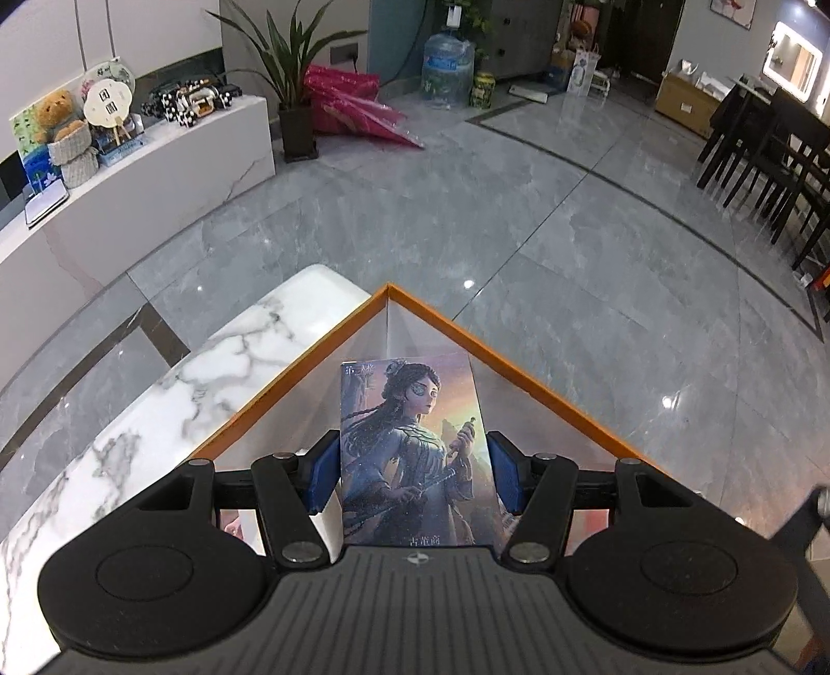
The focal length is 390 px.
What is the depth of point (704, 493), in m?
0.649
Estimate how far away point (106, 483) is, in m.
0.222
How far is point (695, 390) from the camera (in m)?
0.809
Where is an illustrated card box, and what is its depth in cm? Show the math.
Location: (416, 472)
Edge pixels: (341, 460), (488, 451)
Size in the image = √((488 − 341)² + (460 − 451)²) = 147 px
Real size ≈ 5.2 cm
Distance = focal length × real size ÷ size in the image = 390 × 5.2 ÷ 147 = 13.8 cm
